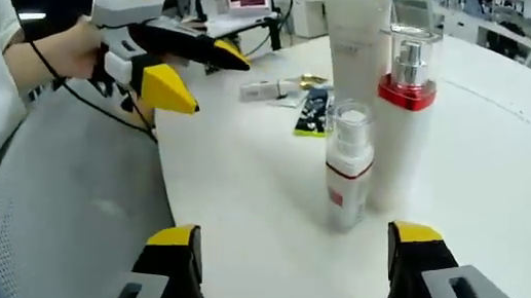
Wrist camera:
[request] is the small white bottle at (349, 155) less than 0.07 meters across
Yes or no?
[reply] Yes
[request] Does the small white bottle have to move left or right to be centred horizontally in the picture?
[reply] left
